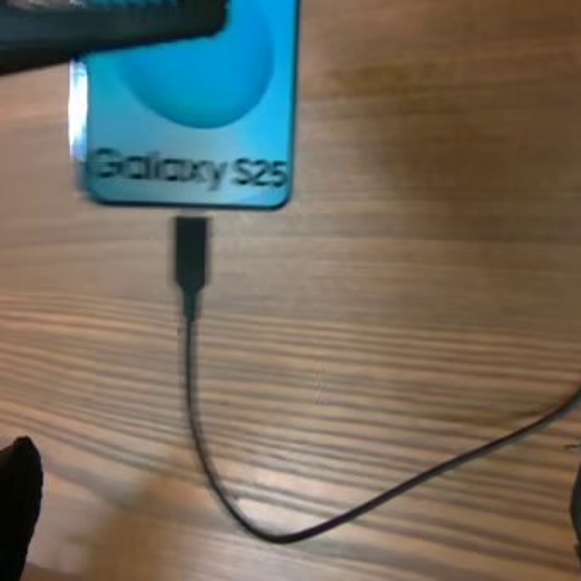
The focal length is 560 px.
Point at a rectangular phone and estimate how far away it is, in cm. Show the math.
Location: (183, 104)
Endpoints: (72, 83), (296, 89)
Size in the image = √((296 - 72)² + (89 - 83)²) = 224 px
Physical size ≈ 6.7 cm
Depth = focal length × physical size / size in the image = 560 × 6.7 / 224 = 16.8 cm
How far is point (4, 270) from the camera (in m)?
0.41
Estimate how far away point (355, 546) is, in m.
0.32
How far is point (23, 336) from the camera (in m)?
0.41
